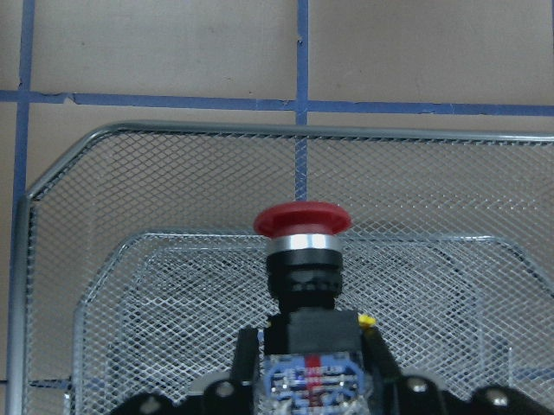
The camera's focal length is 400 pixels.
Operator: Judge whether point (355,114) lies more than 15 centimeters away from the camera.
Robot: Yep
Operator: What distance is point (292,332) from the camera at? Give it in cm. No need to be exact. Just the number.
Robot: 14
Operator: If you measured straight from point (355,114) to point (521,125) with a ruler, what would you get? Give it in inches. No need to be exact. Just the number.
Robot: 6
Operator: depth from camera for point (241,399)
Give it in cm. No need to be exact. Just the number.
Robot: 11
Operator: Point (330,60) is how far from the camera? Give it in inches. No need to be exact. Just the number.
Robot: 14
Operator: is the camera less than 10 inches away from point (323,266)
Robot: Yep
